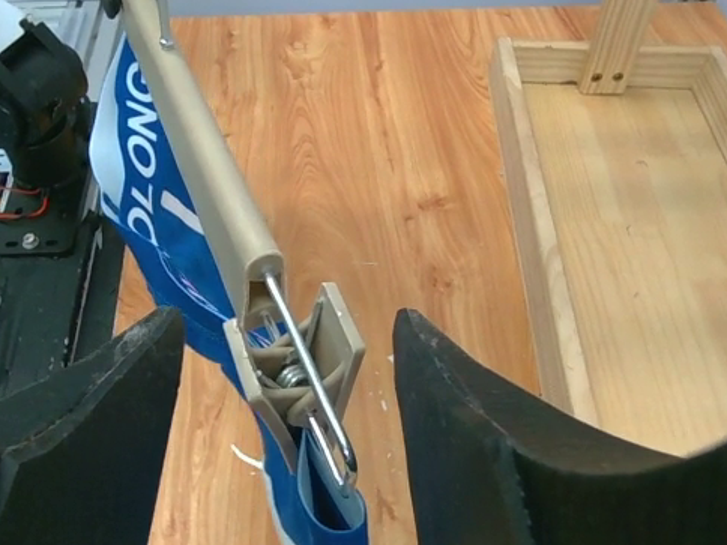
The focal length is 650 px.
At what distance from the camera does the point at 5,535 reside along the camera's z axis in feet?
0.210

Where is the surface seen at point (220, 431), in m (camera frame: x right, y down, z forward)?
(-0.105, 0.116, 0.471)

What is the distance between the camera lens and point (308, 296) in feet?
1.786

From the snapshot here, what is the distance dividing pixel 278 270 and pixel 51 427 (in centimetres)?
7.5

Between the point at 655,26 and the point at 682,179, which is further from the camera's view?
the point at 655,26

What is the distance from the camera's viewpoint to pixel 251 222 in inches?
5.98

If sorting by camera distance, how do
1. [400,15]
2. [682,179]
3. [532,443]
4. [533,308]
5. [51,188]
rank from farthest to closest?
[400,15] > [682,179] > [51,188] > [533,308] > [532,443]

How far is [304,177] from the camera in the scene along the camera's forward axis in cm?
62.3

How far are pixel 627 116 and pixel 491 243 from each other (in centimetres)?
23.7

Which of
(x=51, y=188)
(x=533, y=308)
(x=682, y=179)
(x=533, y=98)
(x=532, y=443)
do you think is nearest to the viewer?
(x=532, y=443)

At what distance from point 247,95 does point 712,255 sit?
1.571 feet

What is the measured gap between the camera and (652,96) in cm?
71.3

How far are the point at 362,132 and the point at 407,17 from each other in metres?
0.220

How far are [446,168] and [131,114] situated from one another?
41.5 cm

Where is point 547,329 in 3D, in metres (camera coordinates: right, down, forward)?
(0.137, 0.042, 0.499)

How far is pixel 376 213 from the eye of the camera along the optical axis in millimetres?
602

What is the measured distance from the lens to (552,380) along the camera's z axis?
1.592 ft

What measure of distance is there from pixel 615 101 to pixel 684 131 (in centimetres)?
7.5

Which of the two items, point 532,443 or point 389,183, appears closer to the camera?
point 532,443

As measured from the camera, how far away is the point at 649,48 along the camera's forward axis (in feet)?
2.244

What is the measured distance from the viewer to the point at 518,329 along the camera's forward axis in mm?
539

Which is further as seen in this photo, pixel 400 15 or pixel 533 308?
pixel 400 15

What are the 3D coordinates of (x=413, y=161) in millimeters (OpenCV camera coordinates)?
(49, -111, 644)
